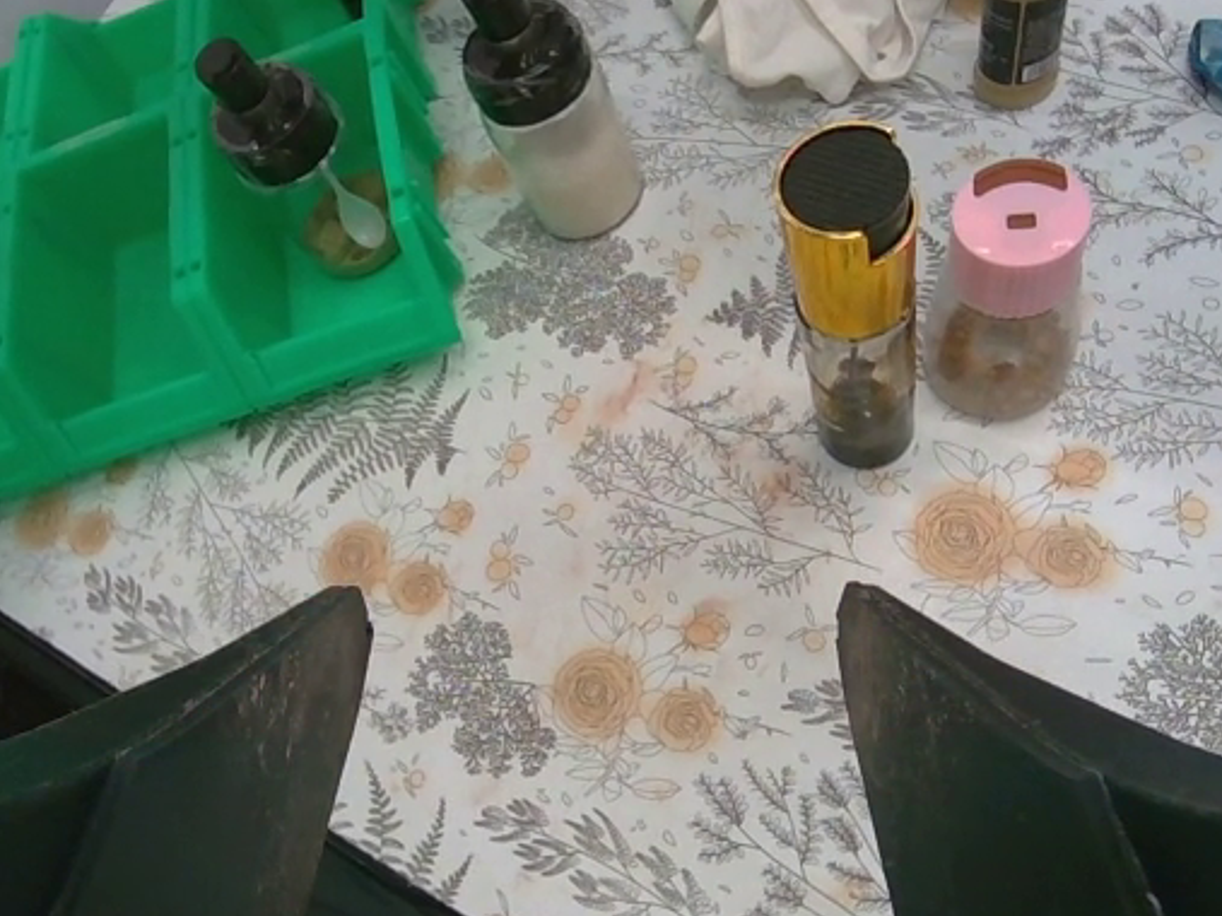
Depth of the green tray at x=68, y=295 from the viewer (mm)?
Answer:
554 millimetres
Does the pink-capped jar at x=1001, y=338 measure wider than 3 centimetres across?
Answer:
yes
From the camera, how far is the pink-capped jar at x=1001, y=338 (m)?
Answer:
0.364 metres
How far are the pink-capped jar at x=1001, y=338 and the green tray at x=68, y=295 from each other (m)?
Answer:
0.510 metres
